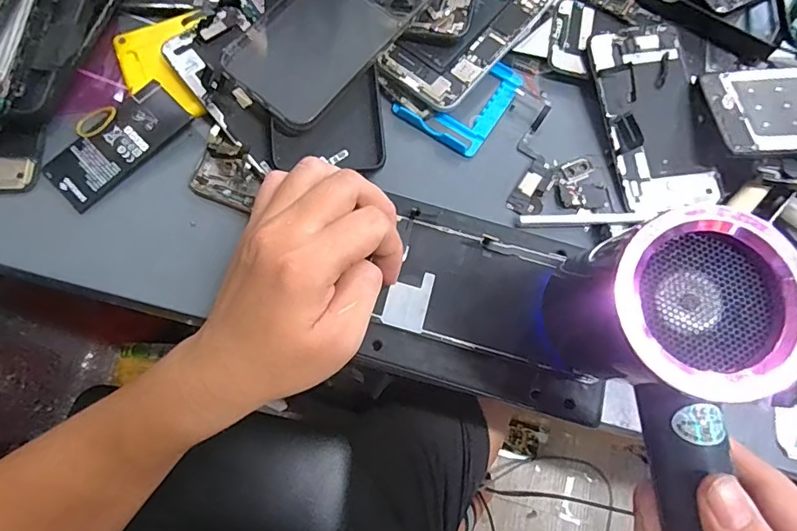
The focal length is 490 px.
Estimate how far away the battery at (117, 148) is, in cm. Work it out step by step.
Edge pixels: (59, 191), (172, 98)
True size ≈ 10.1 cm
Apparent size = √((172 − 59)² + (191 − 98)²) = 146 px
Distance = focal length × true size / apparent size = 490 × 10.1 / 146 = 33.9 cm
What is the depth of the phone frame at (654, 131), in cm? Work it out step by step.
Edge pixels: (630, 27), (674, 207)
True size ≈ 13.7 cm
Apparent size = √((674 − 630)² + (207 − 27)²) = 185 px
Distance = focal length × true size / apparent size = 490 × 13.7 / 185 = 36.3 cm
